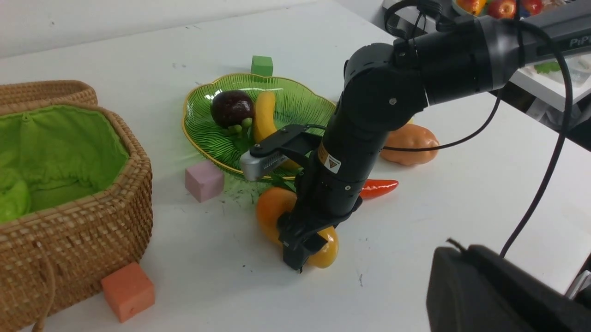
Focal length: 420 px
**What's the distance to the pink cube seen at (x=203, y=180) from the camera position? I need it in mm.**
502 mm

**What distance separates the surface at (x=114, y=252) from the camera? I need it in mm.**
386 mm

**Do you have the table in sight? True or false?**
True

**Is the green plate at a shallower depth than the surface at (x=333, y=44)? True or false?**
True

**Depth estimate for the purple mangosteen, please. I need it in mm.**
583 mm

**Compute the depth of the surface at (x=550, y=142) in camera coordinates. I need it in mm.**
779 mm

